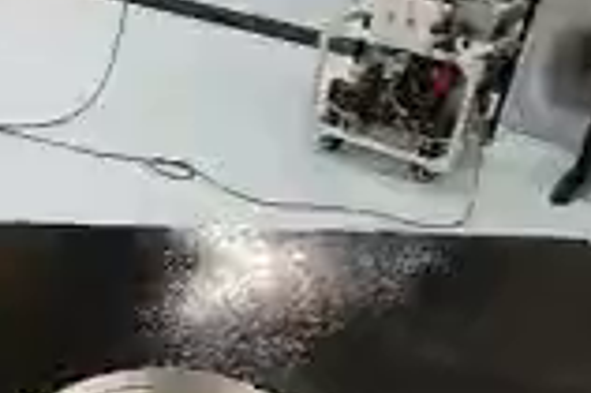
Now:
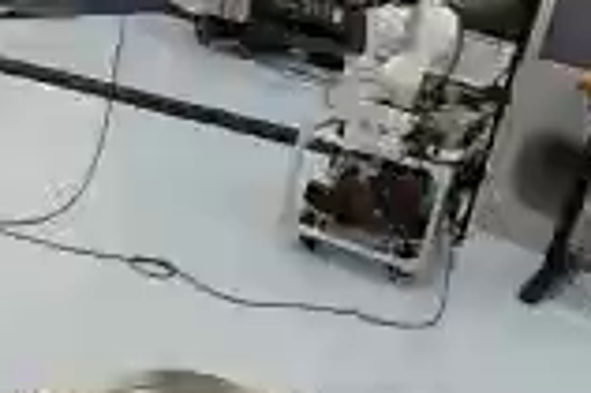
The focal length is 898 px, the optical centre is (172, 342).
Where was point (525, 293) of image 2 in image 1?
[556, 194]
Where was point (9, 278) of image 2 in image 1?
[25, 179]
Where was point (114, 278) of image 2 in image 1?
[133, 179]
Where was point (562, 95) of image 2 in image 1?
out of view
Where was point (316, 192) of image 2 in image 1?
[339, 91]
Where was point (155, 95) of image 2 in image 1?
out of view
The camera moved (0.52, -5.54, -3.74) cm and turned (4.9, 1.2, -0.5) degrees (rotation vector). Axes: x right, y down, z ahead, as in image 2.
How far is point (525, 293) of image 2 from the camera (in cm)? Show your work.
Match in image 1: (556, 194)
Lens distortion: small
Corrected for the turn = (556, 194) rotated by (-4.9, -1.2, 0.5) degrees = (531, 276)
Disparity in y = 276 - 293 = -17 px
Pixels from centre = 276 - 342 = -66 px
Depth = (focal length × move down - pixels from centre × move ahead) / disparity = (898 × (-5.54) - (-66) × (-3.74)) / (-17) = (-4974.92 - 246.84) / (-17) = -5221.76 / (-17) = 307.2 cm
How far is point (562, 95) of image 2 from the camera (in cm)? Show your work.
Match in image 1: out of view, so can't triangulate
Estimated depth ≈ 322.9 cm
